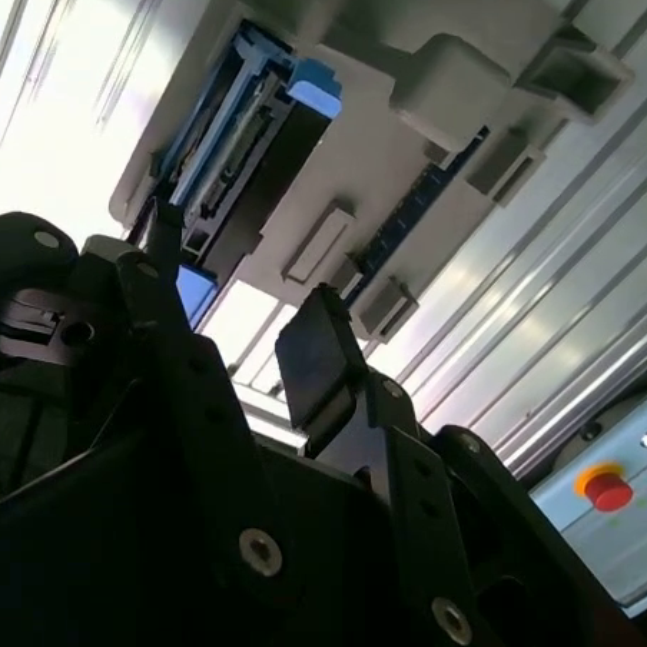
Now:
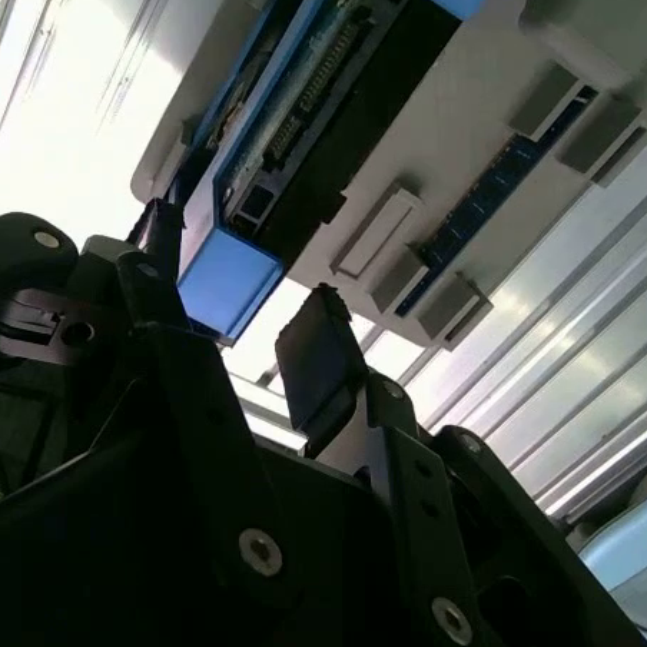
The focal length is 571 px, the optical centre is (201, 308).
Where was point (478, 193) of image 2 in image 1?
[402, 211]
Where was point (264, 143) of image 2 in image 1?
[201, 196]
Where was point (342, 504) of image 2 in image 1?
on the gripper
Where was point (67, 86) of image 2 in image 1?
[53, 125]
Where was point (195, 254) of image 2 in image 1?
hidden
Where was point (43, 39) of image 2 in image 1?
[31, 86]
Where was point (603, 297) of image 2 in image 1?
[516, 295]
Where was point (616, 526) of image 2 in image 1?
[536, 492]
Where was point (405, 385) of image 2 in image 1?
hidden
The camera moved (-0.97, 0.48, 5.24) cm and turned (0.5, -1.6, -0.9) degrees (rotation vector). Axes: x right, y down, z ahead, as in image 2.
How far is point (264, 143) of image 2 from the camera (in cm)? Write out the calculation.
Same point in image 1: (201, 196)
Lens distortion: small
Corrected for the turn = (201, 196) rotated by (-0.5, 1.6, 0.9) degrees = (219, 201)
Shift in y = 201 − 143 = 58 px
Pixels from centre = 201 − 308 = -107 px
Depth = (focal length × move down − pixels from centre × move ahead) ÷ shift = (571 × 0.48 − (-107) × 5.24) ÷ 58 = (274.08 − (-560.68)) ÷ 58 = 834.76 ÷ 58 = 14.4 cm
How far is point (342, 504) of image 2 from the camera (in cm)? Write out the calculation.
Same point in image 1: it moves with the camera, so can't triangulate
Estimated depth ≈ 8.7 cm
